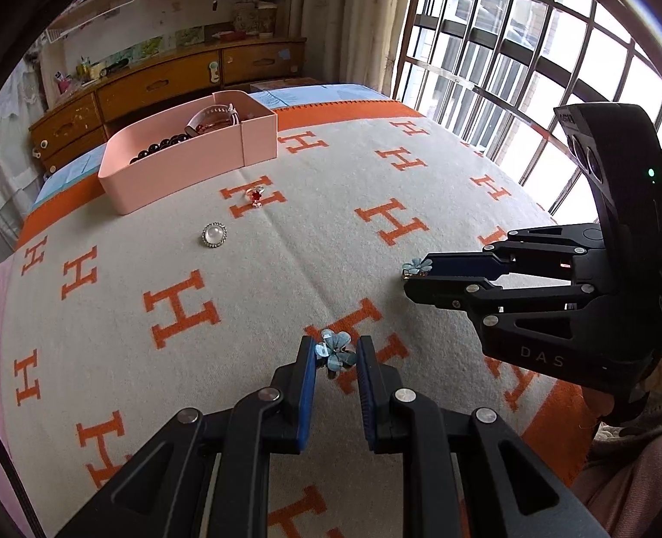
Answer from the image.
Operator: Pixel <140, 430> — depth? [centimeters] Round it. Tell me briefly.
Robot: Measured from the camera, pixel <140, 430> is 10 cm away.
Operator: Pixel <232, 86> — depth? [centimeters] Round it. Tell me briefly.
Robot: Measured from the camera, pixel <232, 86> is 81 cm away.
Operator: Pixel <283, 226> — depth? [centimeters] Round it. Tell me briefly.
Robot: Measured from the camera, pixel <283, 226> is 20 cm away.
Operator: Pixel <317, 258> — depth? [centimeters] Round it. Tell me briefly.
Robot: Measured from the camera, pixel <317, 258> is 18 cm away.
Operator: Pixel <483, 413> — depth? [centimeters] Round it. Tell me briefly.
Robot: Measured from the camera, pixel <483, 413> is 6 cm away.
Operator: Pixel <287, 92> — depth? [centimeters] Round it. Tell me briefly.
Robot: Measured from the camera, pixel <287, 92> is 40 cm away.
